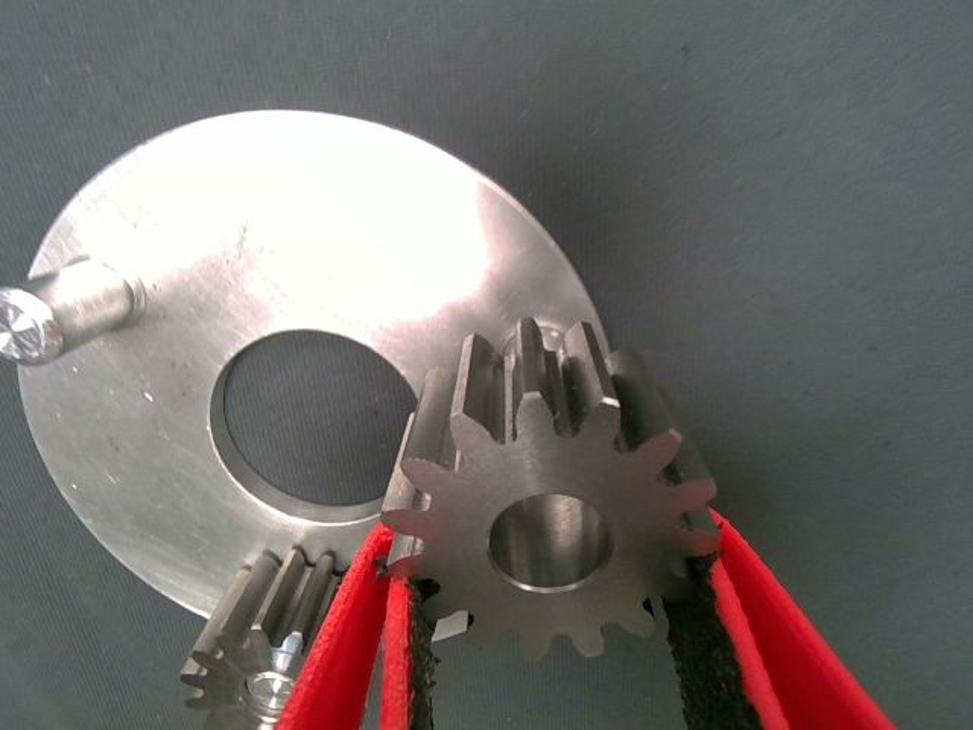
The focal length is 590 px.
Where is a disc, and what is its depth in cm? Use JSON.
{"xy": [304, 244], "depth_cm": 11.8}
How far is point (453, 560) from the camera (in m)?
0.074
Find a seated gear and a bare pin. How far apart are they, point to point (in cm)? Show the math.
Seated gear: at (266, 654), depth ≈ 12.6 cm
Bare pin: at (69, 304), depth ≈ 10.4 cm
Offset across the image ≈ 7.8 cm
Depth offset = 12.6 - 10.4 = 2.2 cm
Distance = √(offset across the image² + depth offset²) = √(7.8² + 2.2²) = 8.1 cm
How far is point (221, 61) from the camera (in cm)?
11.1
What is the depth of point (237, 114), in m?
0.110
